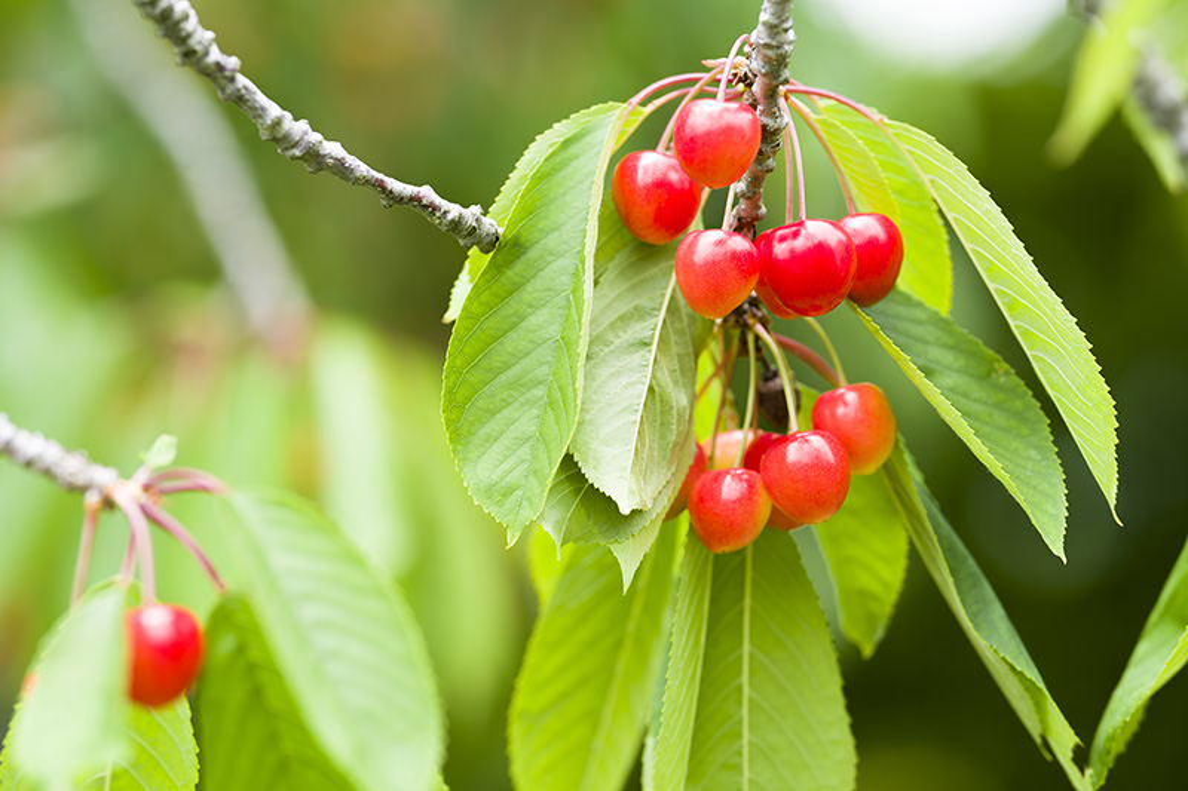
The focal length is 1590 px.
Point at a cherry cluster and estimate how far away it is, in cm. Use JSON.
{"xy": [786, 469], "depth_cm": 34.0}
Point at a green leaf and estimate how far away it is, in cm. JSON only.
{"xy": [529, 330], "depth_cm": 33.6}
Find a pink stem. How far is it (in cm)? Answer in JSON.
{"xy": [138, 540], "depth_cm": 33.2}
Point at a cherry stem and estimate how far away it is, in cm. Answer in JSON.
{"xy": [723, 396], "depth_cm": 37.0}
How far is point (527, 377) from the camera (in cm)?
33.3
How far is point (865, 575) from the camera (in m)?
0.411
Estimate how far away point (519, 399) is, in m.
0.332
